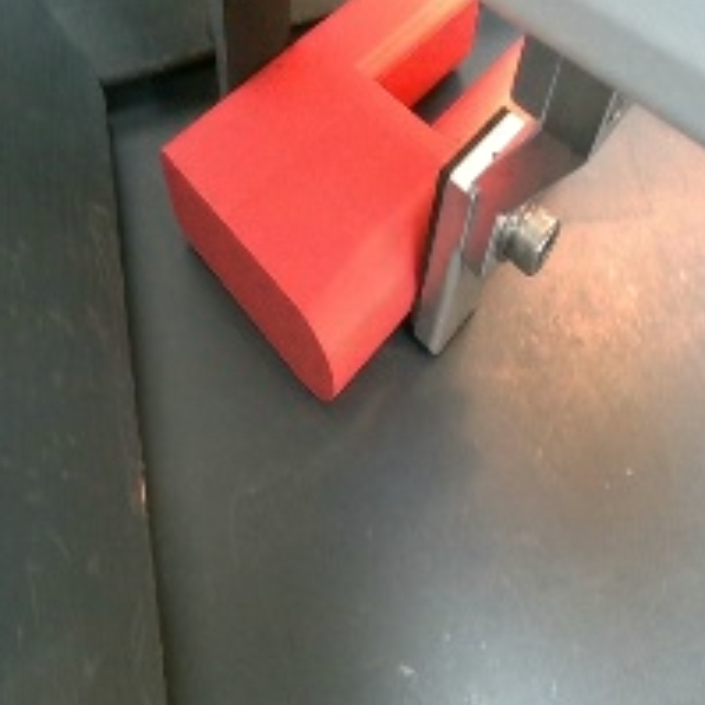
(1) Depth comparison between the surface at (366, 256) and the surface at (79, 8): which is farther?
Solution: the surface at (79, 8)
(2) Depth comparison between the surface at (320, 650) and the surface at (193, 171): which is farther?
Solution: the surface at (193, 171)
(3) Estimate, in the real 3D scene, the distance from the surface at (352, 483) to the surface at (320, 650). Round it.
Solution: approx. 1 inch
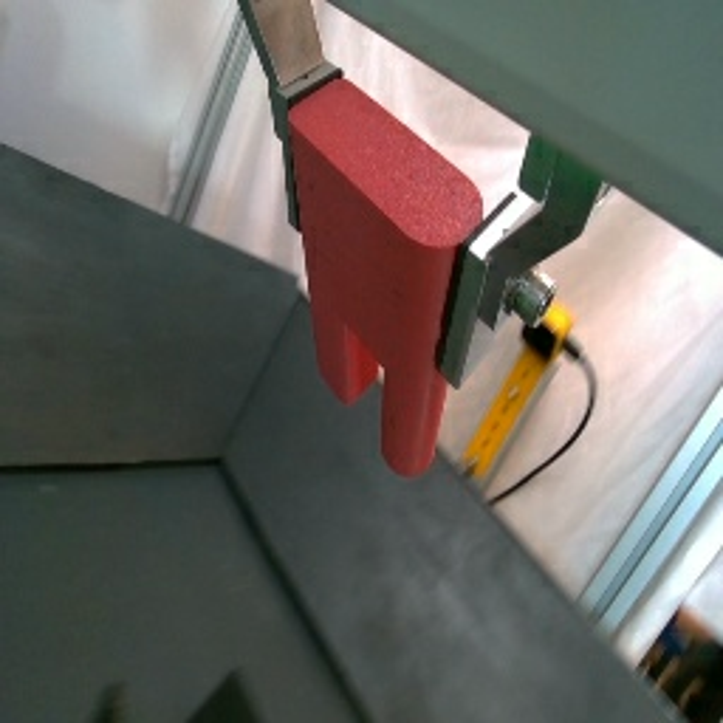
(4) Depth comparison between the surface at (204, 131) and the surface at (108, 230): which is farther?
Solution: the surface at (204, 131)
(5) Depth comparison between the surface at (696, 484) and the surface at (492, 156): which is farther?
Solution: the surface at (492, 156)
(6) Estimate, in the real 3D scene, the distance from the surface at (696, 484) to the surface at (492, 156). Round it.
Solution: approx. 16 inches
